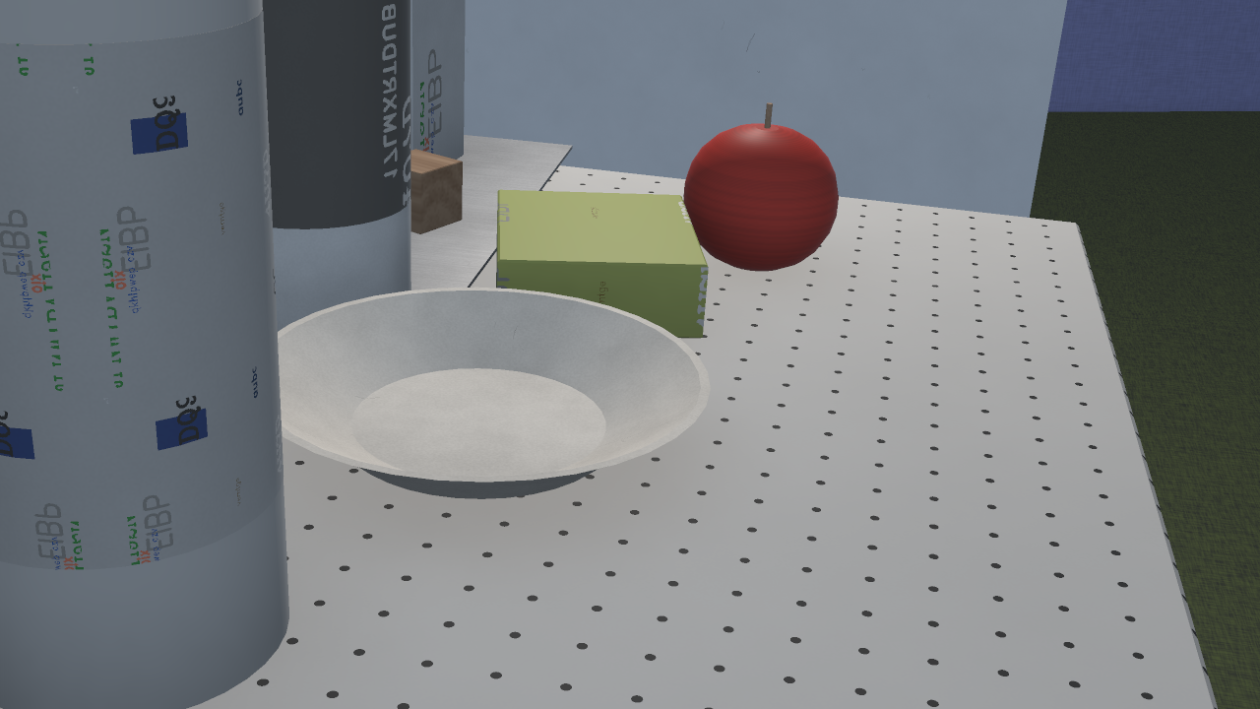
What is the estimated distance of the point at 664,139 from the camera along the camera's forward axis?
1.056m

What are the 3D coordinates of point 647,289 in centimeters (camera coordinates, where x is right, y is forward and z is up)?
(0.6, 52.9, 2.4)

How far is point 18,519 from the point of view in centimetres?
29.9

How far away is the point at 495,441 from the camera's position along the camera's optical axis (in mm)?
441

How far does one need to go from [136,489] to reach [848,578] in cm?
18.9

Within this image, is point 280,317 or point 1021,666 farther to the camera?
point 280,317

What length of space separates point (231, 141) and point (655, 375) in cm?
20.4

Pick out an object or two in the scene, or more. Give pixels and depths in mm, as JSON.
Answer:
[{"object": "box", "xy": [605, 253], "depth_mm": 533}]

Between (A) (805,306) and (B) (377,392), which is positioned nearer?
(B) (377,392)

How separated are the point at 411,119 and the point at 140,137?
402mm

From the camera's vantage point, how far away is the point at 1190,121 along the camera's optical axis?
14.363 ft

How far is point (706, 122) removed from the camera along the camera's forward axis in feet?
3.429

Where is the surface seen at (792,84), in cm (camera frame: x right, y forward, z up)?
(11.5, 102.3, 19.1)

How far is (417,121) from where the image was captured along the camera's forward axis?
67.5cm

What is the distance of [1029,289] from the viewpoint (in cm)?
60.9

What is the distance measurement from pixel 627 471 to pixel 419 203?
221mm

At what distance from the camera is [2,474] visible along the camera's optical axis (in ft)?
0.968

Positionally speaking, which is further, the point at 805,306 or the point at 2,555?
the point at 805,306
